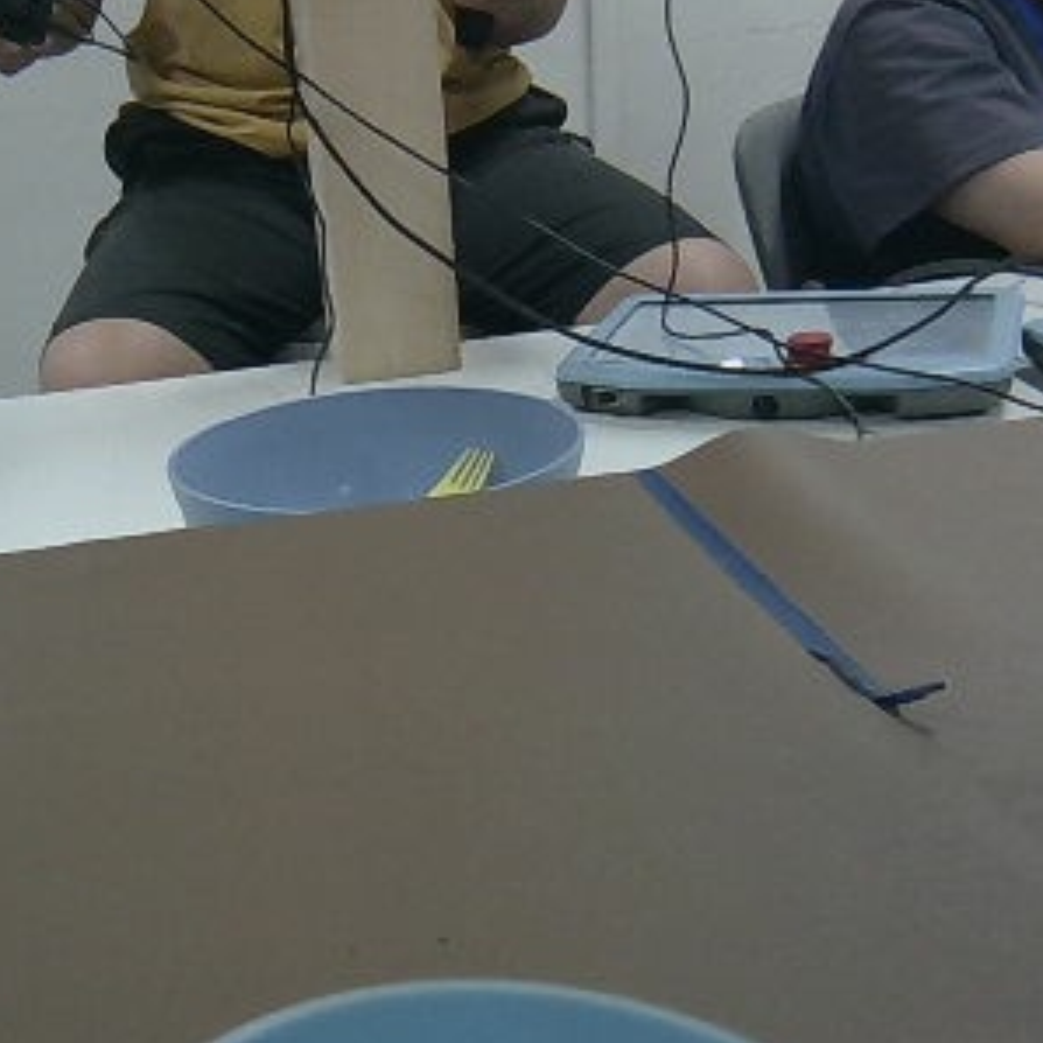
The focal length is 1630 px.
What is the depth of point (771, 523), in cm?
60.5
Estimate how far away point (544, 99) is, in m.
1.646
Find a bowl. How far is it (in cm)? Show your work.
Pixel: (358, 449)
Endpoints: (169, 472), (575, 419)
Size in the image = √((575 − 169)² + (472 − 419)²) = 409 px
True size ≈ 19.6 cm
Depth = focal length × true size ÷ size in the image = 1630 × 19.6 ÷ 409 = 78.1 cm
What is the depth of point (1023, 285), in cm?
125.3
